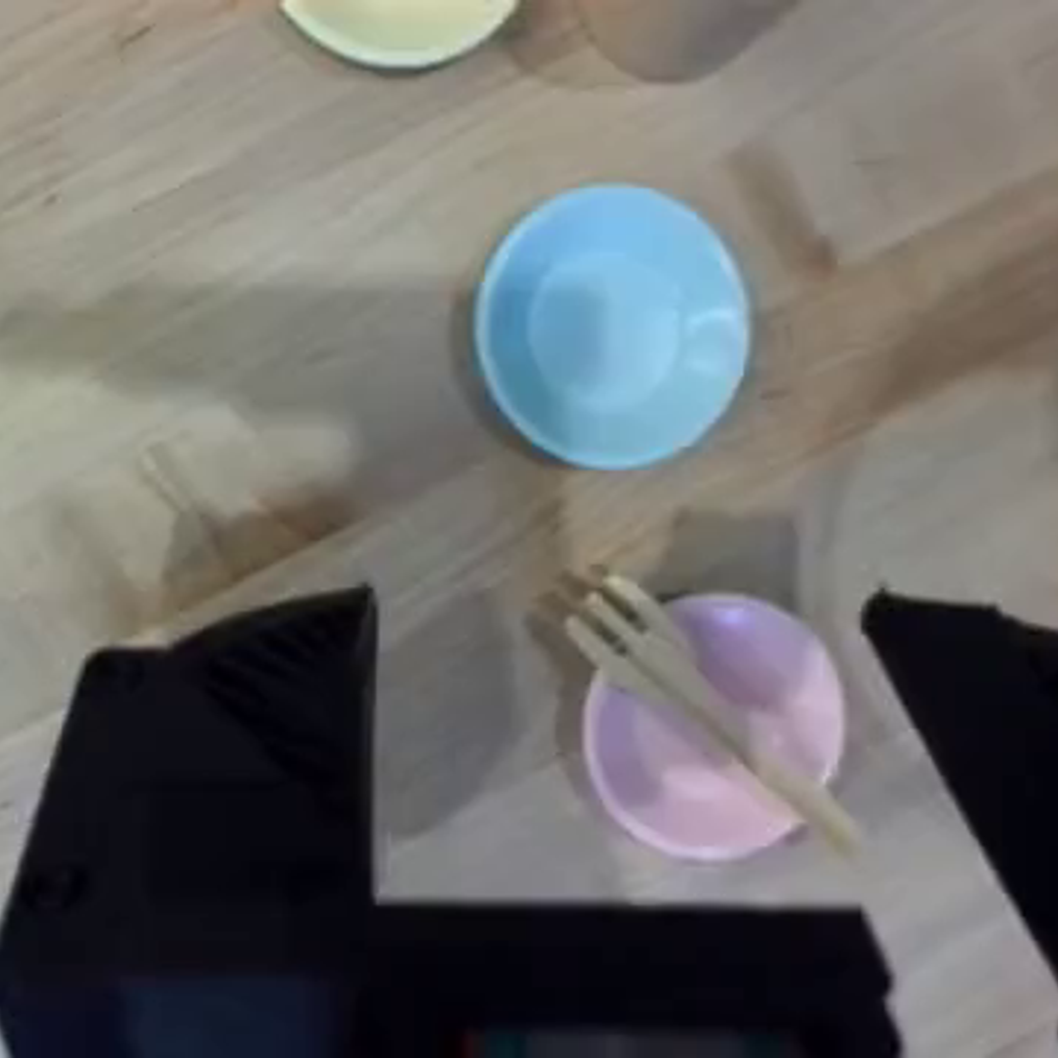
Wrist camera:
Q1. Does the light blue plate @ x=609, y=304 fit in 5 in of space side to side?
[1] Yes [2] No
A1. 1

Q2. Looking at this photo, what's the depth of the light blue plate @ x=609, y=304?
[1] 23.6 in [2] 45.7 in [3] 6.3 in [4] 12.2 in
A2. 4

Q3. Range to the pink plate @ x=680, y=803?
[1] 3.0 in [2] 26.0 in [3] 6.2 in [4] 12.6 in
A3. 4

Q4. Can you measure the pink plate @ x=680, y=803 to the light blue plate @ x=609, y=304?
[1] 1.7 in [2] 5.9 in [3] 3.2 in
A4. 2

